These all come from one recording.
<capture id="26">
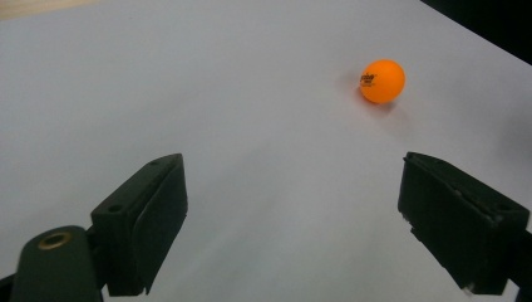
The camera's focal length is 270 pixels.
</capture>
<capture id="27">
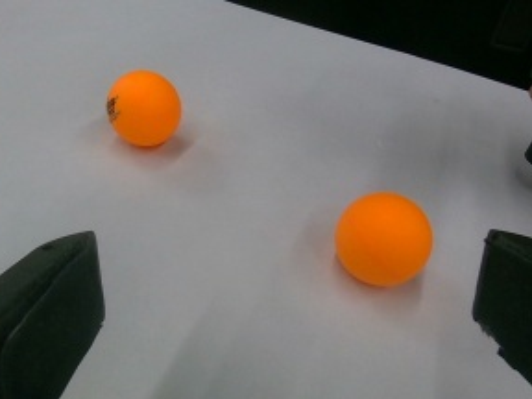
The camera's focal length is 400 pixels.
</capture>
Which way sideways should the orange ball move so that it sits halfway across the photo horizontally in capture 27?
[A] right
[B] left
[B] left
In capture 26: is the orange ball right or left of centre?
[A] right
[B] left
[A] right
